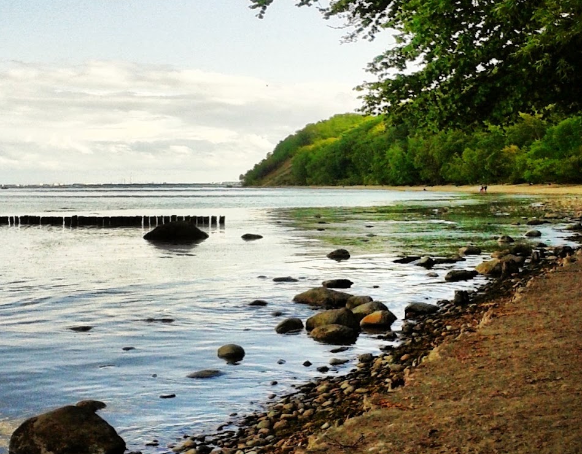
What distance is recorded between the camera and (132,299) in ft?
70.1

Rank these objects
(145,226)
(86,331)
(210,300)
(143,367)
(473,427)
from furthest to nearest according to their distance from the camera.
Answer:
(145,226) > (210,300) > (86,331) > (143,367) > (473,427)

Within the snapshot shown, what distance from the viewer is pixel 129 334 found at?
15957 millimetres

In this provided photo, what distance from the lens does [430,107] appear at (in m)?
22.5

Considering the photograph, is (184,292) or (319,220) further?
(319,220)

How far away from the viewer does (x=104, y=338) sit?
51.0ft

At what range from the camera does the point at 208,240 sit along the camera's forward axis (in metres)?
44.7

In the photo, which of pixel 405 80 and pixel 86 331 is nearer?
pixel 86 331

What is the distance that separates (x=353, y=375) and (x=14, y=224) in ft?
208

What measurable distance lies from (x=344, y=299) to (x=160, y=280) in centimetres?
978

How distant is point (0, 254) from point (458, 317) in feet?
97.3

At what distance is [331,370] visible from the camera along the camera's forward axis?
1188 centimetres

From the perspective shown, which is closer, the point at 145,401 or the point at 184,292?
the point at 145,401

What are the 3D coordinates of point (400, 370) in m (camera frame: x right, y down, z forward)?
(1.59, 2.09, 10.60)

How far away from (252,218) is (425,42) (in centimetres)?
5315

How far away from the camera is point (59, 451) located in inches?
322

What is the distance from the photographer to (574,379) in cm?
833

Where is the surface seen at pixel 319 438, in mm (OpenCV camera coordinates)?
(275, 2108, 7245)

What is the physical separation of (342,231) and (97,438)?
40.7 meters

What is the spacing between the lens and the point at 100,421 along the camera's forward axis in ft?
28.5

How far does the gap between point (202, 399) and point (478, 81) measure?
14.7 metres

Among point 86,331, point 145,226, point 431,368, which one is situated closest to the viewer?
point 431,368

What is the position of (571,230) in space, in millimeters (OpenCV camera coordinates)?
(15476, 158, 39748)
